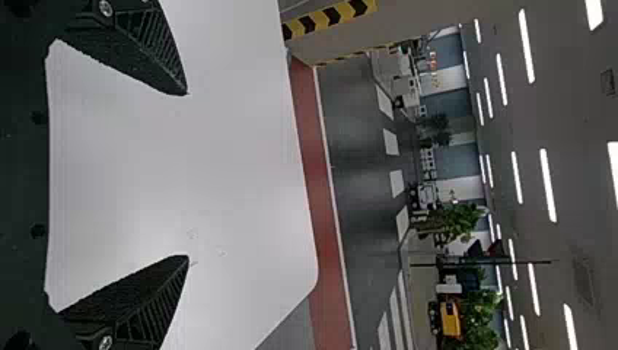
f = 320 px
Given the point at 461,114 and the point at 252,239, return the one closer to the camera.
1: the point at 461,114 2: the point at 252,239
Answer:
2
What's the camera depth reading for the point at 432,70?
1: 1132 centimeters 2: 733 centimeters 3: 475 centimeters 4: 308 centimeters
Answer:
1
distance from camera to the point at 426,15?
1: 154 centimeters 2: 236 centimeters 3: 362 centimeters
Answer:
2
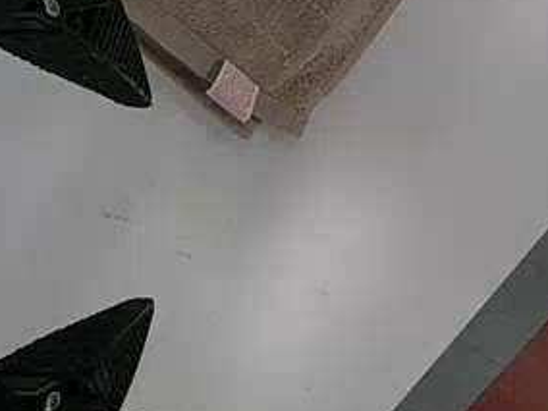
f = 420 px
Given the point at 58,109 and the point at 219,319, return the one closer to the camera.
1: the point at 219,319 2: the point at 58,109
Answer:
2
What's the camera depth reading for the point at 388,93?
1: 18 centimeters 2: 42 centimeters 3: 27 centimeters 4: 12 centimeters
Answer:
3
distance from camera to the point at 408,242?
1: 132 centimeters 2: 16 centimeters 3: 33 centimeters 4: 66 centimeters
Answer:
3
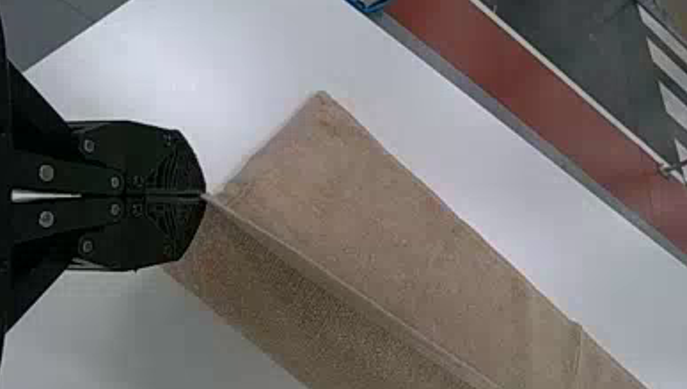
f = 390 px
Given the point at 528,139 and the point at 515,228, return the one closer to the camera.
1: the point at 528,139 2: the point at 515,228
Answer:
2
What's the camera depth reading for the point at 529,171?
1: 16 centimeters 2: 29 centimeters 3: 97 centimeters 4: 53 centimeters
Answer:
4
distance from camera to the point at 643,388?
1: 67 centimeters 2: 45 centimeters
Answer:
2
